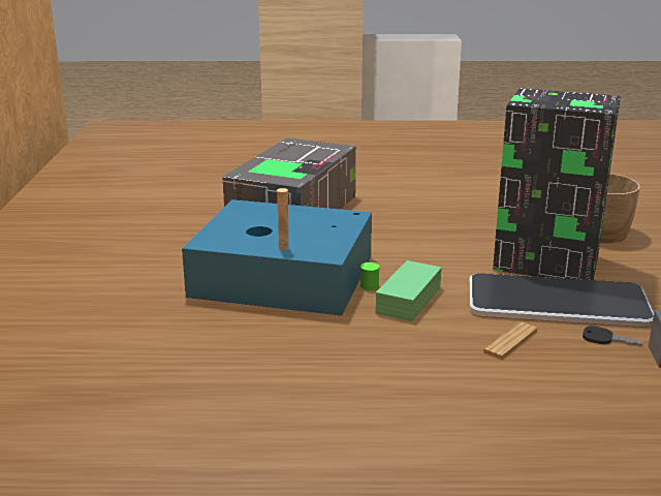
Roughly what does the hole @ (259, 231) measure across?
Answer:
2.5 centimeters
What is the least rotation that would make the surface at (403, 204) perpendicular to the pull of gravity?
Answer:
0 degrees
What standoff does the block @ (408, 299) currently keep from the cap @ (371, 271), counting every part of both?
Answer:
1.8 centimeters
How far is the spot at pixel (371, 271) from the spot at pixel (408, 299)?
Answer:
6.7 centimeters
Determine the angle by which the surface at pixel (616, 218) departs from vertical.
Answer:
4 degrees
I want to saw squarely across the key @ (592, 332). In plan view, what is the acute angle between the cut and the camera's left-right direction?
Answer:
65 degrees
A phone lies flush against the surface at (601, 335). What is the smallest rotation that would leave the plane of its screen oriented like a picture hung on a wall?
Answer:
89 degrees
